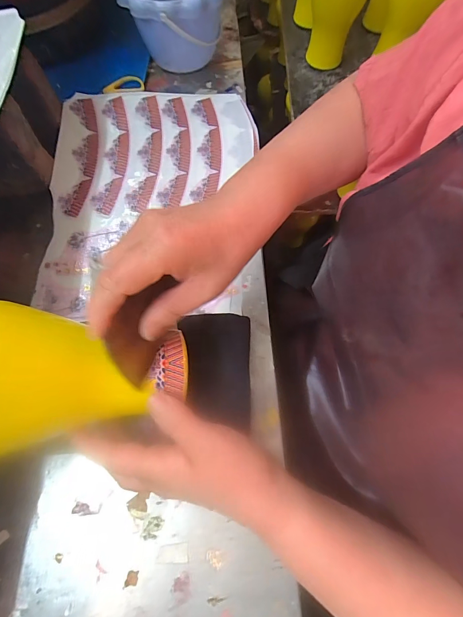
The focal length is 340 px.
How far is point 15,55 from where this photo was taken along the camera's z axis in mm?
359

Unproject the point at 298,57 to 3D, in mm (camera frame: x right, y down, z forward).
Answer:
(139, -523, 654)

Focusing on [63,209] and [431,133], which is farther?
[63,209]

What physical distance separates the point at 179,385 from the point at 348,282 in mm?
150

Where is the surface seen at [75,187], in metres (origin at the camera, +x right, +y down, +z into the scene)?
(-0.212, -0.170, 0.454)

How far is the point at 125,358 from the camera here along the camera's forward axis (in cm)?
24.1

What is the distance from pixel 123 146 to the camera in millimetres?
479

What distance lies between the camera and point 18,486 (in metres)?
0.35

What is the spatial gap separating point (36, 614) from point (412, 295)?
1.319 ft

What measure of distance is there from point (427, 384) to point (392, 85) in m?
0.23

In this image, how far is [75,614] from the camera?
1.033 feet

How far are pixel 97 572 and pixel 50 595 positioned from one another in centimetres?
4.2

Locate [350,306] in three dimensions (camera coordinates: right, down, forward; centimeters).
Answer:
(9.1, -0.4, 25.3)

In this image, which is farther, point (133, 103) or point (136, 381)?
point (133, 103)

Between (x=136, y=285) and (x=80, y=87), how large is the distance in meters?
0.53

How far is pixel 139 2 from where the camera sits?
1.346ft

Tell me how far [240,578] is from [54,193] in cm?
47.8

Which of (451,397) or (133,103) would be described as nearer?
(451,397)

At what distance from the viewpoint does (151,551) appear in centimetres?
32.6

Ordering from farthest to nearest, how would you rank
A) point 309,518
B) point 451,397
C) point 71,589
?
point 71,589 → point 309,518 → point 451,397

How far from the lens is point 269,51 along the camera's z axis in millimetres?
1007

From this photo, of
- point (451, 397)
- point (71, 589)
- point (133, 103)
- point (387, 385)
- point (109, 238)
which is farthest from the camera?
point (133, 103)

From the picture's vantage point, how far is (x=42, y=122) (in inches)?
16.55
